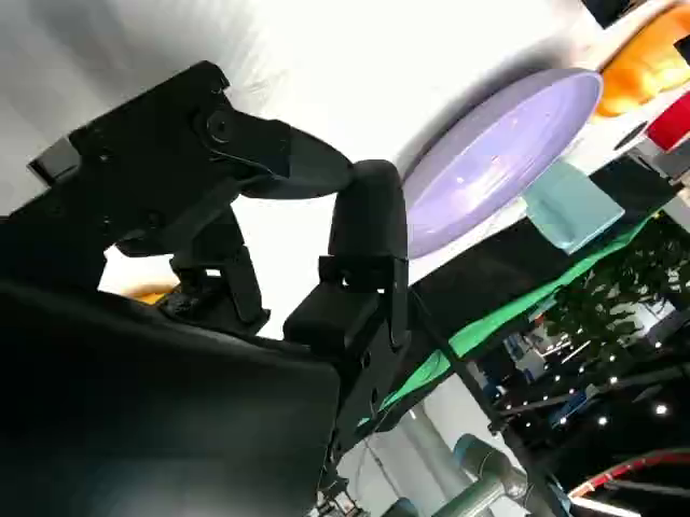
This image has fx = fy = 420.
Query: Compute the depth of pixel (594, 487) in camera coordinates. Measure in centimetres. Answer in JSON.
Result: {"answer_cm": 464.5}
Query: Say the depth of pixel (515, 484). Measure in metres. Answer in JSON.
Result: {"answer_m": 1.337}
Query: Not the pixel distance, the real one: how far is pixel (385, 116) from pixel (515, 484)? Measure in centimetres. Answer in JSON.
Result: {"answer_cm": 146.1}
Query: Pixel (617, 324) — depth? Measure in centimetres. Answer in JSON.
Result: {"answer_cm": 419.1}
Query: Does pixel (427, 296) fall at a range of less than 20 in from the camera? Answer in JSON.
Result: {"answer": false}
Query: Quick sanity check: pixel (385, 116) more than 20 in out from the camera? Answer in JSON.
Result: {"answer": false}
